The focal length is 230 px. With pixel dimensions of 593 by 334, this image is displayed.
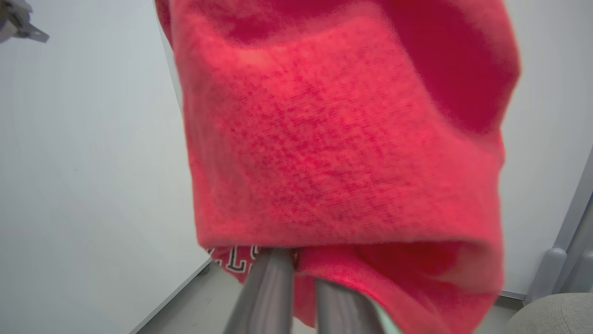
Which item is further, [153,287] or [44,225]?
[153,287]

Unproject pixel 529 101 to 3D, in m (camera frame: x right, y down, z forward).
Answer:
(0.458, -0.127, 0.425)

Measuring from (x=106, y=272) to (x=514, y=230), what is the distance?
0.95m

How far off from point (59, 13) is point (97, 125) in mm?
212

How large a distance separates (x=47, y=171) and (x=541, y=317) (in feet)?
2.74

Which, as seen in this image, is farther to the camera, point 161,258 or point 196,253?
point 196,253

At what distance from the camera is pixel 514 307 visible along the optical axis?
599mm

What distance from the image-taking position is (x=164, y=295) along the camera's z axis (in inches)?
25.26

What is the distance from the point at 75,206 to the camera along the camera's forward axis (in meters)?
0.44

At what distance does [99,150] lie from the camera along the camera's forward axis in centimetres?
47.4

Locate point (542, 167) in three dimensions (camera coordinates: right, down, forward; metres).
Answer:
(0.514, 0.003, 0.451)

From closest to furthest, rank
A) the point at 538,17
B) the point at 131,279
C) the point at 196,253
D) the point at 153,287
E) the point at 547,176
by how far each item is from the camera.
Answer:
the point at 538,17, the point at 547,176, the point at 131,279, the point at 153,287, the point at 196,253

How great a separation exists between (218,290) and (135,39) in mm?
756

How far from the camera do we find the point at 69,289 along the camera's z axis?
0.44 metres

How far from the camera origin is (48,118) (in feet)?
1.29

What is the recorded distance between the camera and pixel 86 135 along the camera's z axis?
45.2 cm

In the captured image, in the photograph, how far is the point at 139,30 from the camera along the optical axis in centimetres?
52.0

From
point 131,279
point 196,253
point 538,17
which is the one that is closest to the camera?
point 538,17

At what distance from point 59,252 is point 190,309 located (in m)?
0.41

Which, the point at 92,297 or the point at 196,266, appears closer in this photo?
the point at 92,297

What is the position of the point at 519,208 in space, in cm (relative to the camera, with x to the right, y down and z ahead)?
(50.4, 9.5, 49.4)

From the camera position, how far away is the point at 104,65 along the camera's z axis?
464 millimetres

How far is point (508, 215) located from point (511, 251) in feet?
0.34
